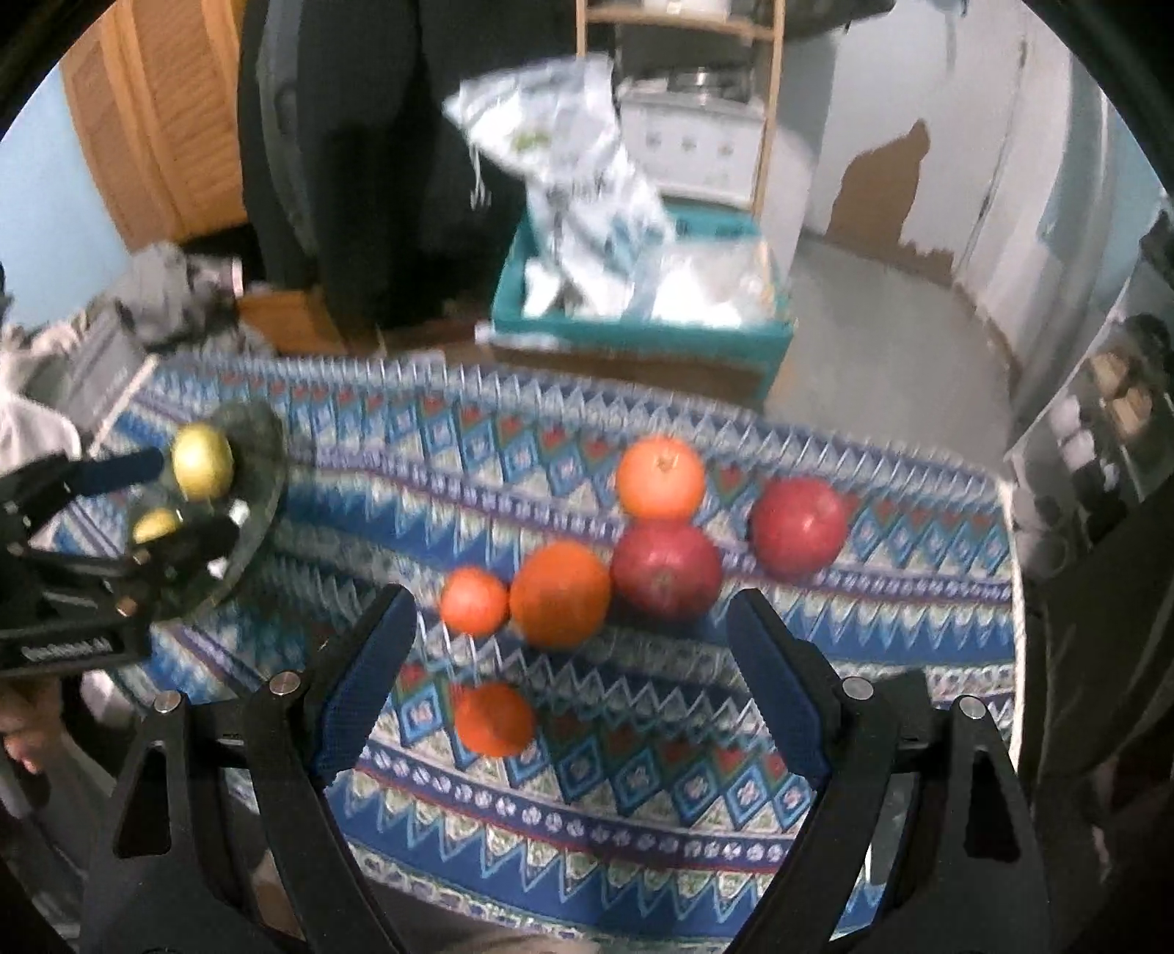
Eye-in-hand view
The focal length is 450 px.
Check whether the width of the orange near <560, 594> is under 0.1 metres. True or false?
True
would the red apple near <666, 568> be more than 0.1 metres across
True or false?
False
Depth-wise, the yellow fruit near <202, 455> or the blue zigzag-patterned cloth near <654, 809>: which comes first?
The blue zigzag-patterned cloth
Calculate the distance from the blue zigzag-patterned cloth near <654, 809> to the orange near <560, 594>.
0.15 metres
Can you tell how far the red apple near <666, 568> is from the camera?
0.25 metres
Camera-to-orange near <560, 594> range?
0.25 metres
